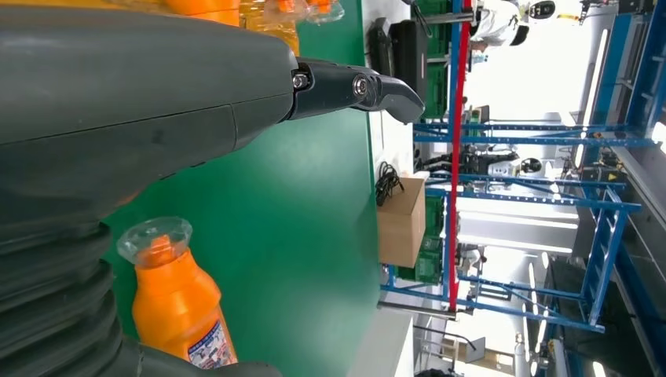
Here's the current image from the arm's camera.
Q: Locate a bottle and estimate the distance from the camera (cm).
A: (177, 307), 31.1 cm
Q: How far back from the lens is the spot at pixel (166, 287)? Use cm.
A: 30.9 cm
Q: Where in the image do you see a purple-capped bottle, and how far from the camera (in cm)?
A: Not in the image
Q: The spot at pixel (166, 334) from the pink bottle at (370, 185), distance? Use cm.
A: No pink bottle visible
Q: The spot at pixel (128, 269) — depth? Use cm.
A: 34.1 cm
